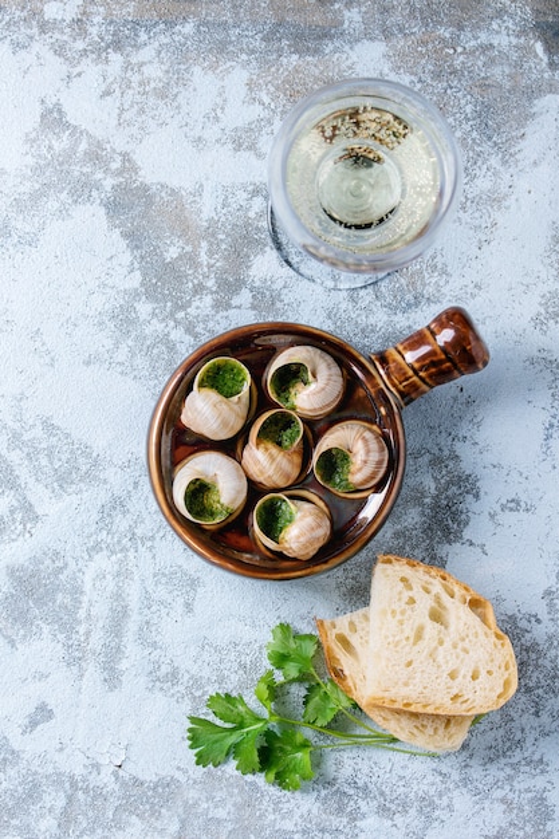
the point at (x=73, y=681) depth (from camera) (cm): 80.2
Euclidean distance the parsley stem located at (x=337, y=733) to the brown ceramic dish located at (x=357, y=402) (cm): 18.3
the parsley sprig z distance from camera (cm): 80.3
